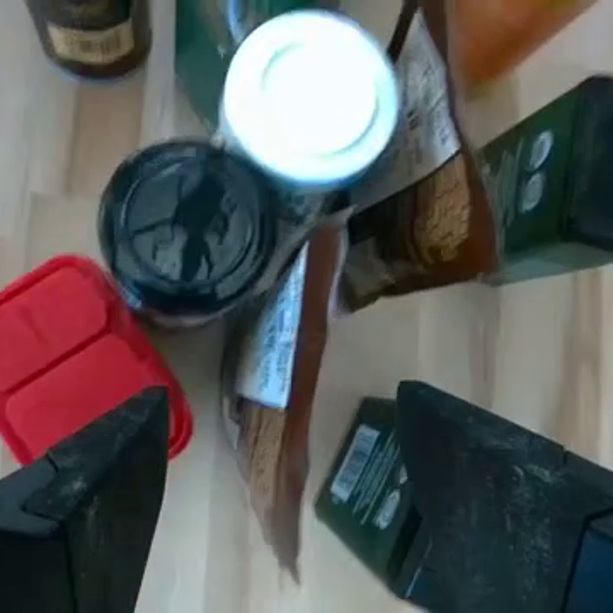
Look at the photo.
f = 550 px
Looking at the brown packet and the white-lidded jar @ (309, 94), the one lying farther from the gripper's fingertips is the white-lidded jar.
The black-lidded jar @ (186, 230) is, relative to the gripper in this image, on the left.
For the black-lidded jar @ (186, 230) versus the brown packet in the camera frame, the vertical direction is up.
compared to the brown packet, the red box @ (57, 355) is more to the left in this shot.
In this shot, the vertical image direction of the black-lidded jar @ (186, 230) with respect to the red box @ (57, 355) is up.
